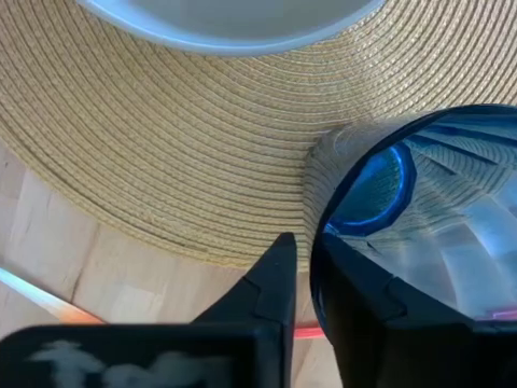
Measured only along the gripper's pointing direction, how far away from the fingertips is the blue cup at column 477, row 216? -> Roughly 32 millimetres ahead of the tips.
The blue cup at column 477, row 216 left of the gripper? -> No
